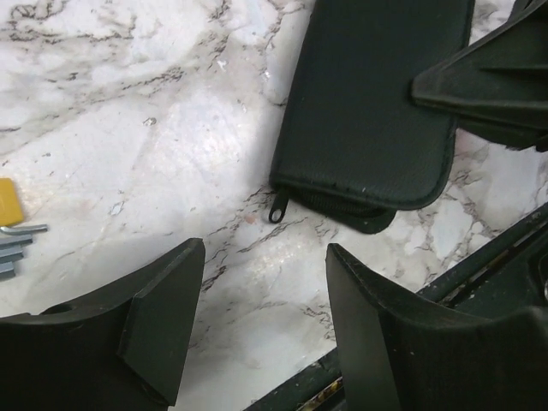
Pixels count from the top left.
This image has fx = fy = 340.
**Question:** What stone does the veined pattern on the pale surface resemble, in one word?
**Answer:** Marble

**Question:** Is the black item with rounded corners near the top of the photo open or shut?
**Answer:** Shut

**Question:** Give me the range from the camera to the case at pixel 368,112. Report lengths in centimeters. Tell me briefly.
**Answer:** Estimated at 17.9 cm.

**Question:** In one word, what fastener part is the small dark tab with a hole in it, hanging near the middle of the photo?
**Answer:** Zipper

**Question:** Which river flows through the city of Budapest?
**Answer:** The Danube

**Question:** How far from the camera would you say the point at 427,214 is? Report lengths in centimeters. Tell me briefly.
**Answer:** About 25.3 cm from the camera.

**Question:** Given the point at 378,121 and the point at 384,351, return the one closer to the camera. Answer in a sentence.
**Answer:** It's the point at 384,351.

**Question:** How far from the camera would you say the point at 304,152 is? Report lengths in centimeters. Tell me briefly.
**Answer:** Approximately 17.4 cm.

